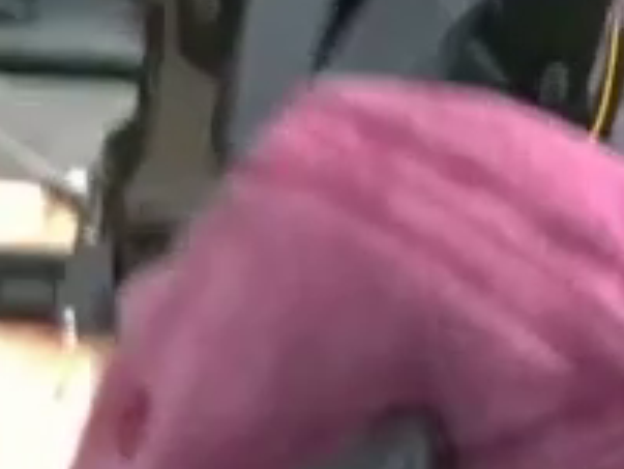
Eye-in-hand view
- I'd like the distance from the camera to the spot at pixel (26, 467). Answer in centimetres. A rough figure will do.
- 70 cm from the camera.
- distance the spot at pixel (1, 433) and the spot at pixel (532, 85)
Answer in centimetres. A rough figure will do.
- 62 cm or so.
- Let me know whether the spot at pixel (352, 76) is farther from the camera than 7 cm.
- Yep.
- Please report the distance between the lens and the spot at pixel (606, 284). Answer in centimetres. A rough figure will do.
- It's roughly 9 cm from the lens.
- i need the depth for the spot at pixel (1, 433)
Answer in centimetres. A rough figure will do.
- The camera is 73 cm from the spot at pixel (1, 433).
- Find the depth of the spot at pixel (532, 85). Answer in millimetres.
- The spot at pixel (532, 85) sits about 174 mm away.
